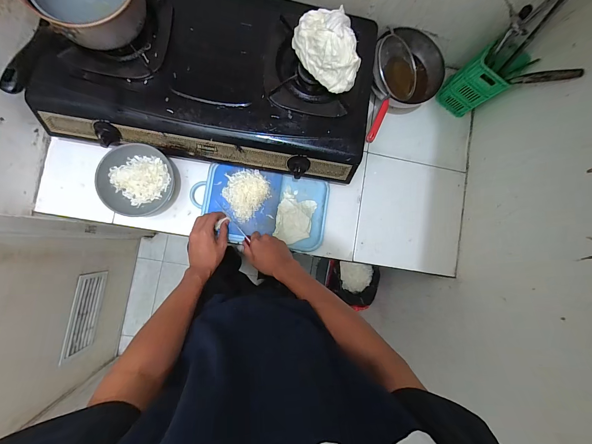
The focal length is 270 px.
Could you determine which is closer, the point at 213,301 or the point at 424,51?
the point at 213,301

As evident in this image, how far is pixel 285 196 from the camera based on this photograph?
0.69 metres

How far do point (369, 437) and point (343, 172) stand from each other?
51.7 cm

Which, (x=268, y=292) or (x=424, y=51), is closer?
(x=268, y=292)

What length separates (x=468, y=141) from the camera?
768 millimetres

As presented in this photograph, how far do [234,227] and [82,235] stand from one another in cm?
62.7

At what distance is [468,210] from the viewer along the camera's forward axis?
2.432ft

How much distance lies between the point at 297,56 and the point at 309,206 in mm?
337

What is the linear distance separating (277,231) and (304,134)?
23.8 cm

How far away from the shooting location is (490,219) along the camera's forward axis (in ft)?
2.20

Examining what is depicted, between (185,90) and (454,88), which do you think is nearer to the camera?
(185,90)

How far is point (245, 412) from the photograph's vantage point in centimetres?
26.3

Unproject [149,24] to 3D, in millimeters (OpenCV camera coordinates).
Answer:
(-308, -417, 575)

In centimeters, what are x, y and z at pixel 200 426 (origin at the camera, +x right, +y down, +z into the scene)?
(-8.4, 18.1, 24.2)

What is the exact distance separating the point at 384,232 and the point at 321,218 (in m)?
0.18

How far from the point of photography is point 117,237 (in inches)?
41.83

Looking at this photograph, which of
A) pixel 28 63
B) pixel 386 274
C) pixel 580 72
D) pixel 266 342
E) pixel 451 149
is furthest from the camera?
pixel 386 274

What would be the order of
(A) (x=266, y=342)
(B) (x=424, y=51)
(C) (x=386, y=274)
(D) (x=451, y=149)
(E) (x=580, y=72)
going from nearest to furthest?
(A) (x=266, y=342), (E) (x=580, y=72), (B) (x=424, y=51), (D) (x=451, y=149), (C) (x=386, y=274)

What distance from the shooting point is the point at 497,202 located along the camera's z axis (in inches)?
26.02

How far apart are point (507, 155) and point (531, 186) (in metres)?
0.11

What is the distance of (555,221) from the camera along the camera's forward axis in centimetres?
52.6

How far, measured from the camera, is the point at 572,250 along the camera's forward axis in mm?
502

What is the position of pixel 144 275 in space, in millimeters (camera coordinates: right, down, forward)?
(-771, 274, 1393)
